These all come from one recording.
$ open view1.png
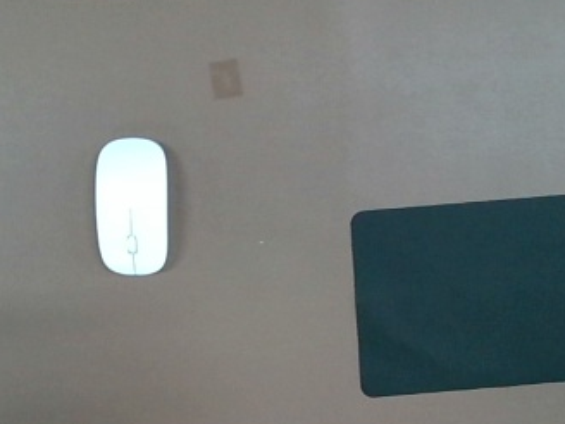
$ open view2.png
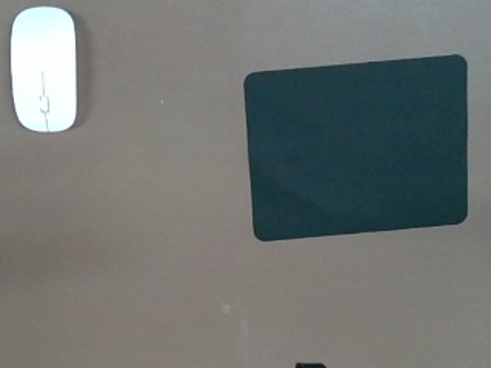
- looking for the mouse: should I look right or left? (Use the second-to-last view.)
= left
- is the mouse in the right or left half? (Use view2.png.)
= left
